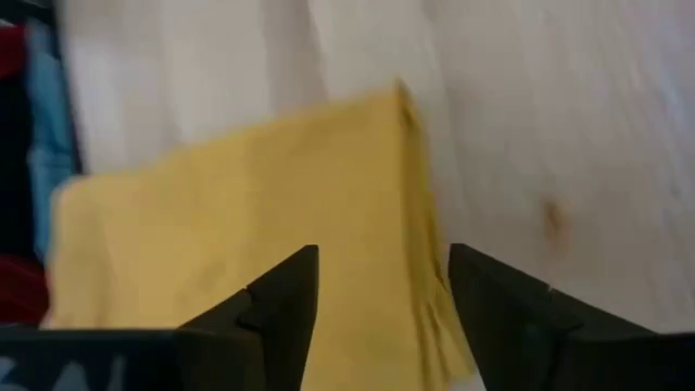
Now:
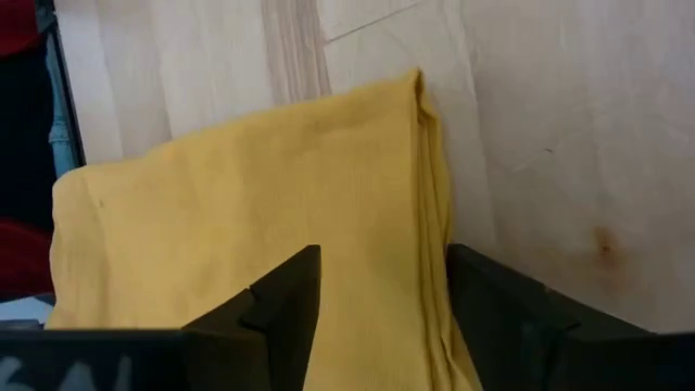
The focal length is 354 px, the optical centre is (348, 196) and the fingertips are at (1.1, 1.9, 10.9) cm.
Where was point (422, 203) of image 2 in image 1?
[410, 202]
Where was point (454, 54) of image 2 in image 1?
[427, 66]
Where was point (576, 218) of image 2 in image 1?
[526, 190]
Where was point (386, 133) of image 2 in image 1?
[376, 139]
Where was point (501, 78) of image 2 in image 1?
[467, 85]
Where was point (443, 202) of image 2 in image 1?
[427, 198]
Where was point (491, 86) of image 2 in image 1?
[459, 92]
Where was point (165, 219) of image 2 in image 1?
[173, 223]
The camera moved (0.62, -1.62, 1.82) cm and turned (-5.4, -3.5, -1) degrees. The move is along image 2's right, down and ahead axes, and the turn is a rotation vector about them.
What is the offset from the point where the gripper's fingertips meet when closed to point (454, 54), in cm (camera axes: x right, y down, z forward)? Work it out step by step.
Match in image 1: (427, 66)
Lens distortion: small
Without the rotation = (427, 66) rotated by (5.4, 3.5, 1) degrees = (457, 26)
Parallax in y = 26 - 54 = -28 px
Pixels from centre = 26 - 196 = -170 px
Depth = (focal length * move down - pixels from centre * move ahead) / parallax = (354 * (-1.62) - (-170) * 1.82) / (-28) = (-573.48 - (-309.4)) / (-28) = -264.08 / (-28) = 9.4 cm
Right of the camera = (x - centre x) * depth / focal length = (454 - 348) * 9.4 / 354 = 2.8 cm
Down from the camera = (y - centre y) * depth / focal length = (54 - 196) * 9.4 / 354 = -3.8 cm
From the fingertips = (right, down, depth) - fingertips = (2.8, -3.8, 9.4) - (1.1, 1.9, 10.9) = (1.7, -5.7, -1.5) cm
If I closed now, would that point be between the fingertips? no
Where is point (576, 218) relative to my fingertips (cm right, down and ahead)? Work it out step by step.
Match in image 1: (526, 190)
Lens distortion: small
Without the rotation = (526, 190) rotated by (5.4, 3.5, 1) degrees = (556, 159)
Parallax in y = 159 - 218 = -59 px
Pixels from centre = 159 - 196 = -37 px
Depth = (focal length * move down - pixels from centre * move ahead) / parallax = (354 * (-1.62) - (-37) * 1.82) / (-59) = (-573.48 - (-67.34)) / (-59) = -506.14 / (-59) = 8.6 cm
Right of the camera = (x - centre x) * depth / focal length = (576 - 348) * 8.6 / 354 = 5.5 cm
Down from the camera = (y - centre y) * depth / focal length = (218 - 196) * 8.6 / 354 = 0.5 cm
From the fingertips = (right, down, depth) - fingertips = (5.5, 0.5, 8.6) - (1.1, 1.9, 10.9) = (4.4, -1.4, -2.3) cm
If I closed now, would that point be between the fingertips? no
